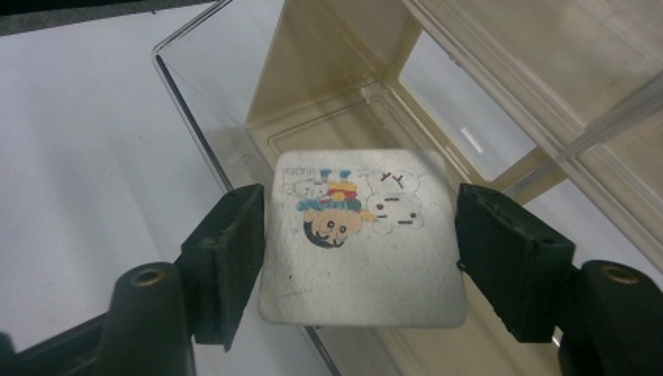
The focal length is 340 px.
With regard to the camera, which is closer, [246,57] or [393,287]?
[393,287]

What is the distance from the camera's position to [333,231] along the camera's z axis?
87 mm

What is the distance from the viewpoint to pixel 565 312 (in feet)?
0.205

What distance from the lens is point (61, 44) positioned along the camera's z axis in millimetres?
225

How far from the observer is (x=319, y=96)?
23.9 cm

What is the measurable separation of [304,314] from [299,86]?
0.552 feet

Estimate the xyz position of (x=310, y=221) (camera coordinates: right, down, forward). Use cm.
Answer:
(-0.5, 0.9, 8.9)

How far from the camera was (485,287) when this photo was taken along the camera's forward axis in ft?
0.256

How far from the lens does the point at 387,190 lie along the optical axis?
92 millimetres

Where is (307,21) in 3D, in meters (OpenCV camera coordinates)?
(-0.012, -0.087, 0.177)

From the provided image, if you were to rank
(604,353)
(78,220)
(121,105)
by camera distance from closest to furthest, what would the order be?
(604,353) < (78,220) < (121,105)

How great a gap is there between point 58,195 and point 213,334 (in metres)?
0.169

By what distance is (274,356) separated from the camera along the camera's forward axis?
0.544 feet

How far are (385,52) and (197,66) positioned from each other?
134 mm

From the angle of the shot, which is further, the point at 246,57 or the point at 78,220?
the point at 246,57

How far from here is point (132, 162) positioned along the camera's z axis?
7.79 inches

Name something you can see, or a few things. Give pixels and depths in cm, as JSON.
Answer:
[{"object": "white cartoon card", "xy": [360, 238], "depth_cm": 8.6}]

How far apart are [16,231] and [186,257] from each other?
0.166 m
